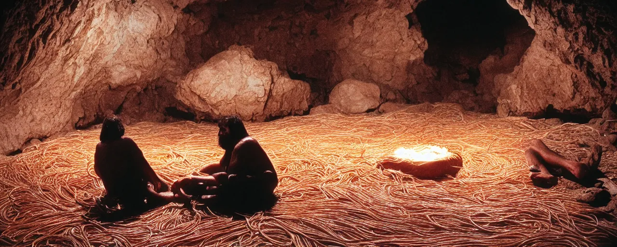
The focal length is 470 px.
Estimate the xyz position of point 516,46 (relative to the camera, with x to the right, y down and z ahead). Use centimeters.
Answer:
(351, -131, 796)

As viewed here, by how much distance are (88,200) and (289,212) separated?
6.07ft

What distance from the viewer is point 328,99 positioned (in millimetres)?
8758

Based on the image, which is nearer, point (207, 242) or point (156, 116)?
point (207, 242)

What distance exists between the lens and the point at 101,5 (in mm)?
5797

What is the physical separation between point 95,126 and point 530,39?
7158 millimetres

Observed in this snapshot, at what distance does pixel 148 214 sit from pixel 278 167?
5.50 ft

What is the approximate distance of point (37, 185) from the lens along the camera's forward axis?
4.61m

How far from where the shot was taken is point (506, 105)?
7.39 metres

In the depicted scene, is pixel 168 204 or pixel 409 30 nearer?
pixel 168 204

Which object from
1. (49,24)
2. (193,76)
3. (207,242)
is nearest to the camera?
(207,242)

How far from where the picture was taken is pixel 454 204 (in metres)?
4.12

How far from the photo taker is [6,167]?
17.0 feet

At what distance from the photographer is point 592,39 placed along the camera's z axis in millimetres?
5527

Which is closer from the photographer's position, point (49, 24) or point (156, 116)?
point (49, 24)

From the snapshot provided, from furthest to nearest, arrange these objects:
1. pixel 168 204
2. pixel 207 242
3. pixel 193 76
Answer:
1. pixel 193 76
2. pixel 168 204
3. pixel 207 242

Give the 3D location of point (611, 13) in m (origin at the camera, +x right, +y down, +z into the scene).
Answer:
(3.33, -1.20, 5.16)

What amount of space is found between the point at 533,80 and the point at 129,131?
6.03m

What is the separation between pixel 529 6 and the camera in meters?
5.70

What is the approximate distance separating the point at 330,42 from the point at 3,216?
611 centimetres

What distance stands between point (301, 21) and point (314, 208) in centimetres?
519

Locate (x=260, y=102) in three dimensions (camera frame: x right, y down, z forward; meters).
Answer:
(-0.78, -0.33, 7.55)

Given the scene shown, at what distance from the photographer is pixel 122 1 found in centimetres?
671
